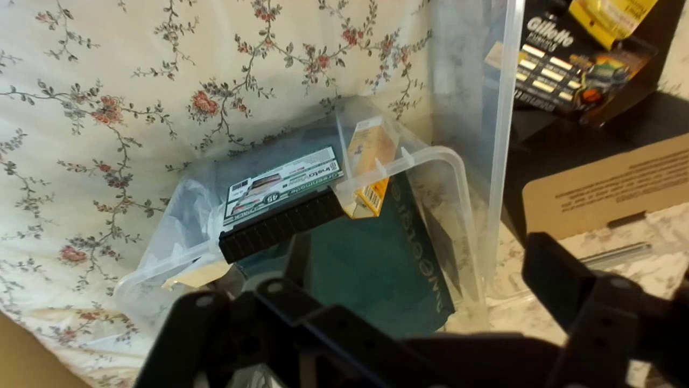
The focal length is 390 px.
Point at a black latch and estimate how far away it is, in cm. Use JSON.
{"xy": [280, 223], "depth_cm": 38.6}
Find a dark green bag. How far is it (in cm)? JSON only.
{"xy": [371, 269], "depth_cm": 52.4}
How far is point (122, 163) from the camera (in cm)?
56.7
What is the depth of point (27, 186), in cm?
54.8
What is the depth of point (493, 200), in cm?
43.9
